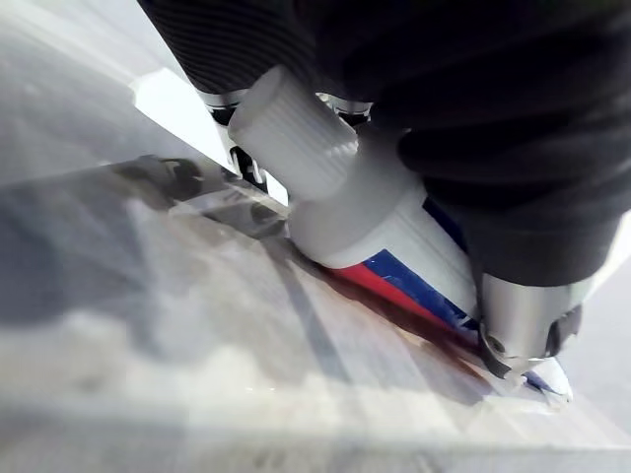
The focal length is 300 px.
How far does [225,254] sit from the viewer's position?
0.08 metres

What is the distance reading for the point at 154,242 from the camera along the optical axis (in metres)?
0.07

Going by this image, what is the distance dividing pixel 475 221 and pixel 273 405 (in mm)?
58

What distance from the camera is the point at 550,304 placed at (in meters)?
0.08

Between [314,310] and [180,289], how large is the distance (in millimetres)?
39

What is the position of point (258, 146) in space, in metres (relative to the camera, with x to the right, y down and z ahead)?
(-0.017, -0.026, 0.077)

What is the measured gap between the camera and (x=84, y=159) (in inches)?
3.29

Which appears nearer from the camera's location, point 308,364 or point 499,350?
point 308,364

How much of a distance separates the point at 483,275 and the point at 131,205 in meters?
0.10

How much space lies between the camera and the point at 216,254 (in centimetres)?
8.1

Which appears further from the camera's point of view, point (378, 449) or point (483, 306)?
point (483, 306)

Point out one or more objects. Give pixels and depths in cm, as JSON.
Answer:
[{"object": "ribbed white cap", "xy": [294, 127], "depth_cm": 7.5}]

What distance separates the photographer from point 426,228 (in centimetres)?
8.3

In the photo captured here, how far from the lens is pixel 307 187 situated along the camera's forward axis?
0.274ft

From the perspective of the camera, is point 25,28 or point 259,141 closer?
point 259,141

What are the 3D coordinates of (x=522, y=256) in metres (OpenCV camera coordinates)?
(0.046, 0.002, 0.070)

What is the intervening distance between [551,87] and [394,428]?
7.6 centimetres

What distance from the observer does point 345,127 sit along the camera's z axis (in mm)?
81
